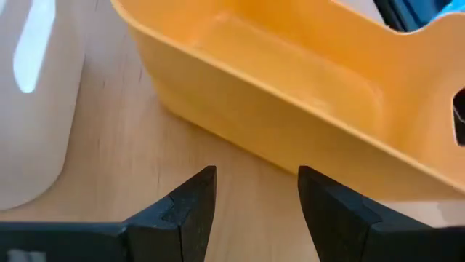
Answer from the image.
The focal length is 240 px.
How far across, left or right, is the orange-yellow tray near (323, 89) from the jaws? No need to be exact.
7 cm to the right.
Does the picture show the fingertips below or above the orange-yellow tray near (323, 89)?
Below.
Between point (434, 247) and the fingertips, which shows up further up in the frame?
The fingertips.
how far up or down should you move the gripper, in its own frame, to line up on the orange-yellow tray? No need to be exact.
2 cm up.
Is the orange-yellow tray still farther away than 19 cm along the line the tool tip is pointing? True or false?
False.
